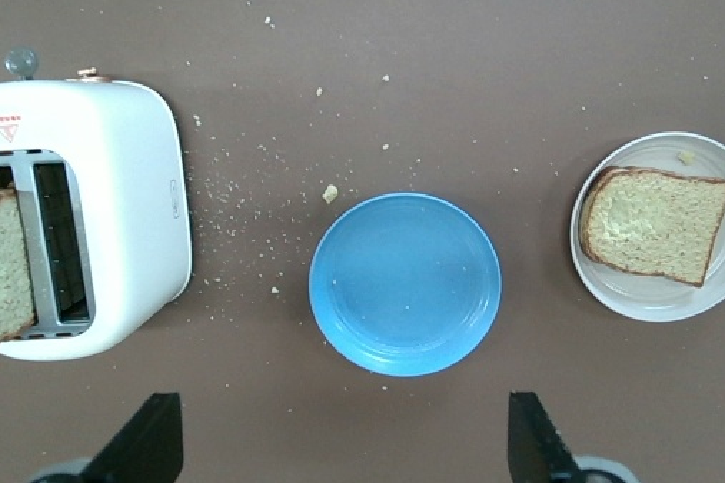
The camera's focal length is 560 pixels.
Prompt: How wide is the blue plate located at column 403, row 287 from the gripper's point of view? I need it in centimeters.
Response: roughly 19.8 cm

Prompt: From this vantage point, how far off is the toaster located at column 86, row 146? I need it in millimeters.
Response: roughly 411 mm

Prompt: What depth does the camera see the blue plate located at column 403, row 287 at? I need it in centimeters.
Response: roughly 58.8 cm

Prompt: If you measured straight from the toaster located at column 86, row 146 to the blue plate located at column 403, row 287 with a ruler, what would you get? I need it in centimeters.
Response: roughly 33.0 cm

